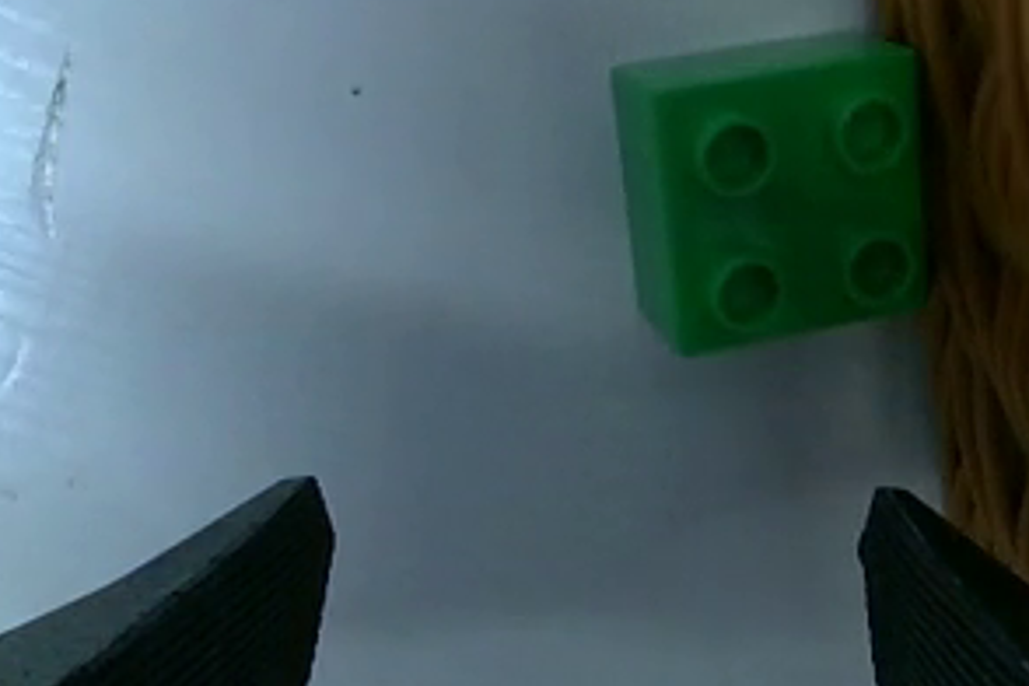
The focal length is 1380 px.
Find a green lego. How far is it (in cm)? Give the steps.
Location: (768, 152)
Edge pixels: (761, 47), (793, 335)
Apparent size = sqrt((793 - 761)^2 + (335 - 47)^2) = 290 px
Real size: about 3.3 cm
Depth = focal length * real size / apparent size = 1380 * 3.3 / 290 = 15.7 cm
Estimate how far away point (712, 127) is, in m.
0.146
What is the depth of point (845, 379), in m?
0.183
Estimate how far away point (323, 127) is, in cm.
15.5
